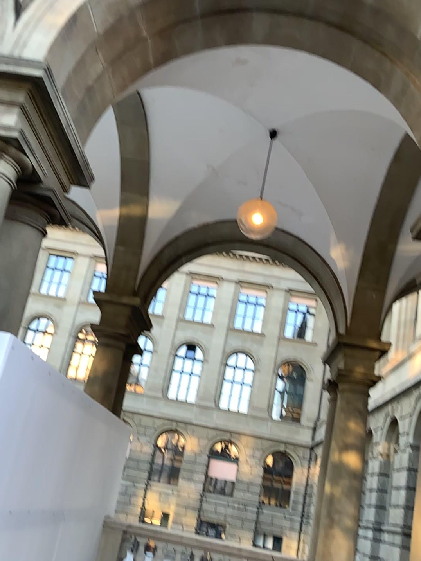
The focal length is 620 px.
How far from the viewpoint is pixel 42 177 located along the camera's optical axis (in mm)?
3841

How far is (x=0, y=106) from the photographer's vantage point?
358cm

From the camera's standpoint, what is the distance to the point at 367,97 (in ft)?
15.6

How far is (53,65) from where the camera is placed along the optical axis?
391 cm

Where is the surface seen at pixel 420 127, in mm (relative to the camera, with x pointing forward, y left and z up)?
(4376, -1464, 1068)

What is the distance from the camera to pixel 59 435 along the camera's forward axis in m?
4.79

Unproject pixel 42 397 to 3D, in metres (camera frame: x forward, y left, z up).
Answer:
(4.26, 1.16, -0.80)

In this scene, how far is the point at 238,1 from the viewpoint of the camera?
4422 mm

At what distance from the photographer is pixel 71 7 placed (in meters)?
3.79

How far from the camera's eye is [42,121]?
374 cm

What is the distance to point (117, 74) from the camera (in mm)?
4570

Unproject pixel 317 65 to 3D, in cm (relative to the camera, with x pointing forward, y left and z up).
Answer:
(479, -82, 164)
